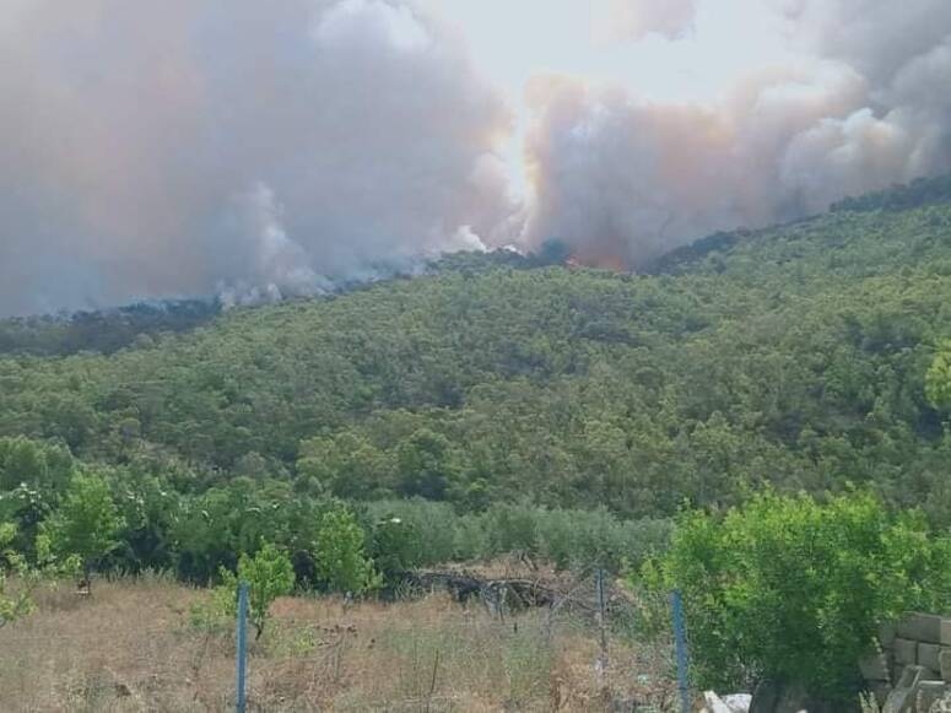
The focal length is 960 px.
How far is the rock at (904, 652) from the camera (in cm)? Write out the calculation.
Edge pixels: (904, 639), (904, 666)
Actual size: about 23.1 cm
Size in pixels = 666 - 639 = 27 px
Depth = focal length * actual size / size in pixels = 960 * 23.1 / 27 = 821.3 cm
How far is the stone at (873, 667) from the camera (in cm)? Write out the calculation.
Edge pixels: (860, 667), (889, 667)
Actual size: about 24.0 cm
Size in pixels = 889 - 860 = 29 px
Depth = focal length * actual size / size in pixels = 960 * 24.0 / 29 = 794.5 cm
